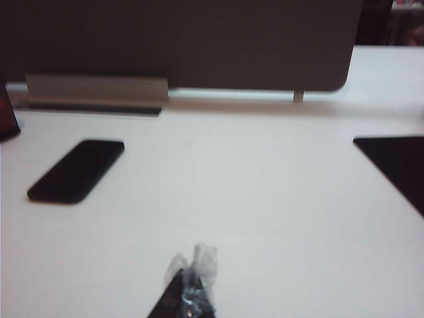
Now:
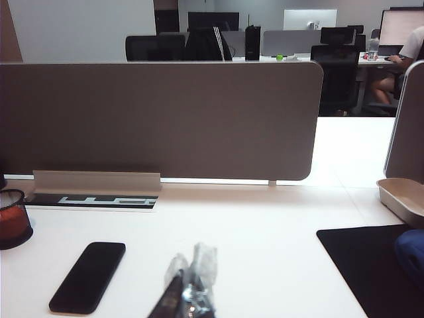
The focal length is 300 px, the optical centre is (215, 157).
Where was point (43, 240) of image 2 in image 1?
[30, 138]
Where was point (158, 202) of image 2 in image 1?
[165, 111]
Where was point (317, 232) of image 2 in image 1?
[354, 140]
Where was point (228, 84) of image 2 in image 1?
out of view
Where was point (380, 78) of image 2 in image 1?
[414, 26]
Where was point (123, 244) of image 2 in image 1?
[122, 143]
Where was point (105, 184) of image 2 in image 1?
[104, 92]
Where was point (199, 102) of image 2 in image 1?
out of view
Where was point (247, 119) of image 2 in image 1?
[274, 8]
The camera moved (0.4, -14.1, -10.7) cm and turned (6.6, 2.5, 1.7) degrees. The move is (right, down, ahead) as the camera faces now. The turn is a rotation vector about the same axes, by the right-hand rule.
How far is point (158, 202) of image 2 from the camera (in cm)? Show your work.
Match in image 1: (165, 111)
Lens distortion: small
Corrected for the turn = (165, 111) rotated by (-6.6, -2.5, -1.7) degrees = (151, 147)
Disparity in y = 147 - 202 = -55 px
Pixels from centre = 147 - 157 = -10 px
Depth = (focal length * move down - pixels from centre * move ahead) / disparity = (300 * (-14.1) - (-10) * (-10.7)) / (-55) = (-4230 - 107) / (-55) = -4337 / (-55) = 78.9 cm
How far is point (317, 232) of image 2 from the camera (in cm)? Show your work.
Match in image 1: (354, 140)
Lens distortion: small
Corrected for the turn = (354, 140) rotated by (-6.6, -2.5, -1.7) degrees = (338, 171)
Disparity in y = 171 - 232 = -61 px
Pixels from centre = 171 - 157 = 14 px
Depth = (focal length * move down - pixels from centre * move ahead) / disparity = (300 * (-14.1) - 14 * (-10.7)) / (-61) = (-4230 - (-149.8)) / (-61) = -4080.2 / (-61) = 66.9 cm
